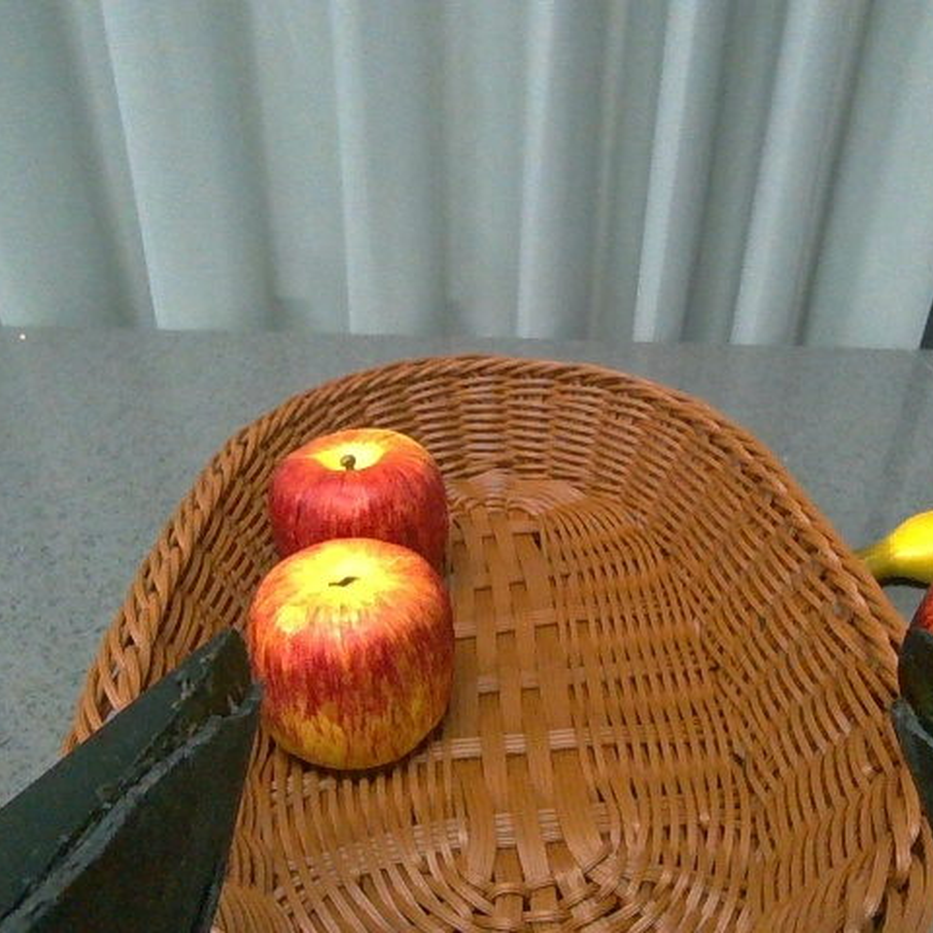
> Which direction, left or right, in the camera's frame, would you tell someone to slide the gripper so it sits level with the streaked apple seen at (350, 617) side to side? Format: JSON
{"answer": "left"}
> Which sideways error, right or left from the camera's view, does the gripper have when the streaked apple is the reference? Format: JSON
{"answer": "right"}
